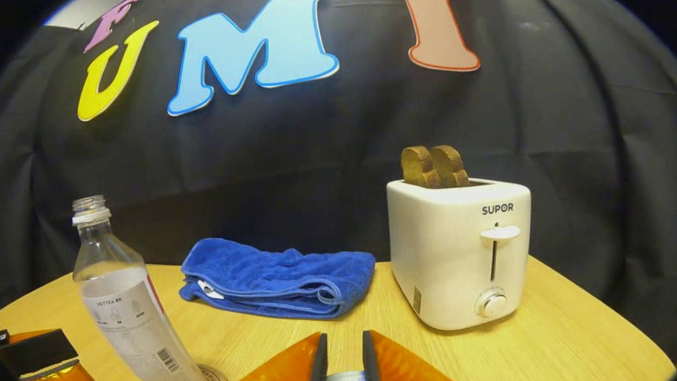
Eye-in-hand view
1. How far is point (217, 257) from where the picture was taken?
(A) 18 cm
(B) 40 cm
(B)
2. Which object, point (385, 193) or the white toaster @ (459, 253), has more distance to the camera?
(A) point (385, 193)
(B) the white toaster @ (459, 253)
(A)
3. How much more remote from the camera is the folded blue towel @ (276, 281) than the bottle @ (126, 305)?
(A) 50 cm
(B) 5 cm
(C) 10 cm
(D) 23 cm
(D)
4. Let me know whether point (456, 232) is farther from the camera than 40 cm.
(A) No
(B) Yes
(A)
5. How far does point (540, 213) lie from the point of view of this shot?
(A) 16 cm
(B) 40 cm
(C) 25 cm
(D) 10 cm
(B)
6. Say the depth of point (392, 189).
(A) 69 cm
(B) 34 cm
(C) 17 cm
(B)
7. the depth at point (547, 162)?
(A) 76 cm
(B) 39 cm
(B)
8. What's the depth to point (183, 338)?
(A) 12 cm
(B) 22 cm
(B)
